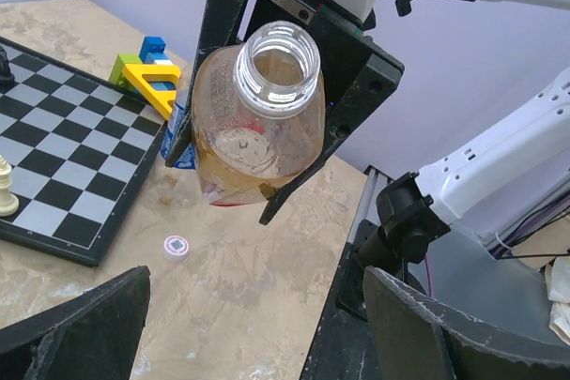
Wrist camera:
Is `depth(the bottle @ (257, 91)) - depth(the white cap @ (177, 247))` positive or negative?

Negative.

Would the white cap @ (177, 247) get closer to the centre if the camera's view shifted left?

Yes.

Which of the white cap @ (177, 247) or the bottle @ (257, 91) could the wrist camera touch with a shorter straight move?

The bottle.

If the camera swivels sideways, in which direction, right or left, is the white cap @ (177, 247) lost before it is ever centred?

Right.

